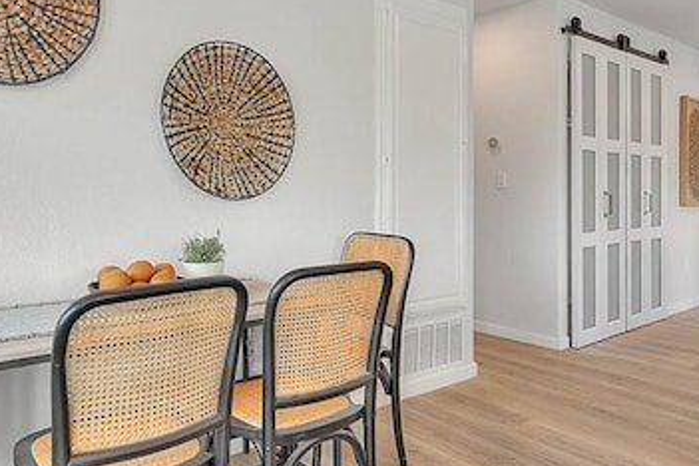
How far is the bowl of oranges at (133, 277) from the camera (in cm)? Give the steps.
Edges: (89, 284), (177, 272)
Real size ~ 30.0 cm
Apparent size = sqrt((177 - 89)**2 + (284 - 272)**2) = 89 px
Focal length ~ 570 px
Depth = focal length * real size / apparent size = 570 * 30.0 / 89 = 192.1 cm
